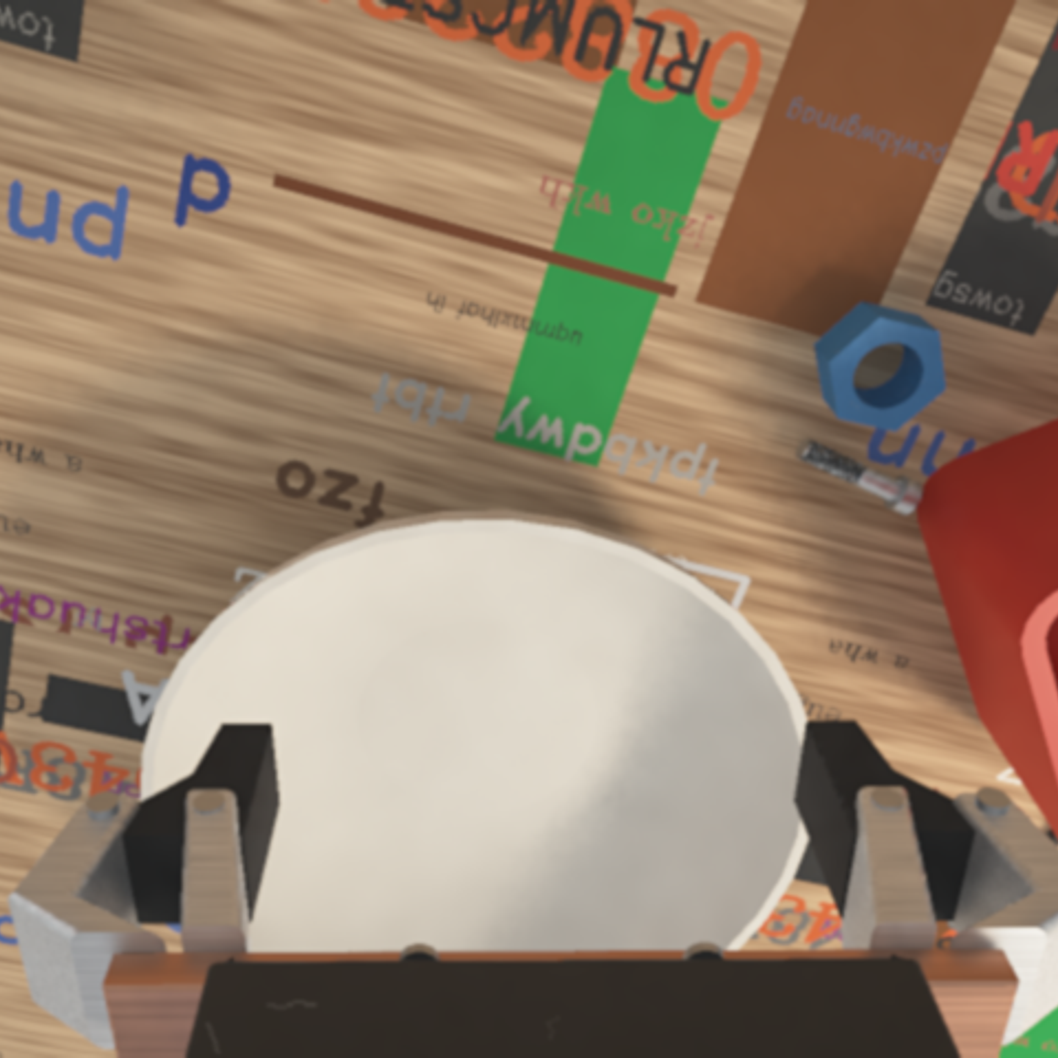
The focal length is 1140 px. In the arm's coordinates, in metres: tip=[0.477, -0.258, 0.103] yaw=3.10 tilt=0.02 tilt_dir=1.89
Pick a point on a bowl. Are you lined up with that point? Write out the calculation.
Bowl: pixel (499, 741)
Going straight down, the gripper lands at: (516, 524)
Error right in the image: about -0.003 m
Error up in the image: about -0.085 m
Image right, in the arm's axes = (cos(yaw), sin(yaw)) = (cos(3.10), sin(3.10)) = (-0.999, 0.042)
Image up, in the arm's axes = (-sin(yaw), cos(yaw)) = (-0.042, -0.999)
Move = error right * image right + error up * image up = -0.003 * (-0.999, 0.042) + (-0.085) * (-0.042, -0.999) = (0.007, 0.085) m
Goal = tip + move = (0.477, -0.258) + (0.007, 0.085) = (0.484, -0.173) m
Distance to move = sqrt(0.007^2 + 0.085^2) = 0.085 m
Lined up (within 0.02 m)? 0.085 >= 0.02, so no
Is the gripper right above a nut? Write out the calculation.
Nut: pixel (900, 386)
Going straight down, the gripper lands at: (516, 524)
Error right in the image: about 0.094 m
Error up in the image: about 0.024 m
Image right, in the arm's axes = (cos(yaw), sin(yaw)) = (cos(3.10), sin(3.10)) = (-0.999, 0.042)
Image up, in the arm's axes = (-sin(yaw), cos(yaw)) = (-0.042, -0.999)
Move = error right * image right + error up * image up = 0.094 * (-0.999, 0.042) + 0.024 * (-0.042, -0.999) = (-0.095, -0.020) m
Goal = tip + move = (0.477, -0.258) + (-0.095, -0.020) = (0.382, -0.278) m
Distance to move = sqrt((-0.095)^2 + (-0.020)^2) = 0.097 m
Lined up (within 0.02 m)? 0.097 >= 0.02, so no
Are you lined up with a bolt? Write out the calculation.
Bolt: pixel (862, 477)
Going straight down, the gripper lands at: (516, 524)
Error right in the image: about 0.088 m
Error up in the image: about 0.000 m
Image right, in the arm's axes = (cos(yaw), sin(yaw)) = (cos(3.10), sin(3.10)) = (-0.999, 0.042)
Image up, in the arm's axes = (-sin(yaw), cos(yaw)) = (-0.042, -0.999)
Move = error right * image right + error up * image up = 0.088 * (-0.999, 0.042) + 0.000 * (-0.042, -0.999) = (-0.088, 0.004) m
Goal = tip + move = (0.477, -0.258) + (-0.088, 0.004) = (0.389, -0.254) m
Distance to move = sqrt((-0.088)^2 + 0.004^2) = 0.088 m
Lined up (within 0.02 m)? 0.088 >= 0.02, so no
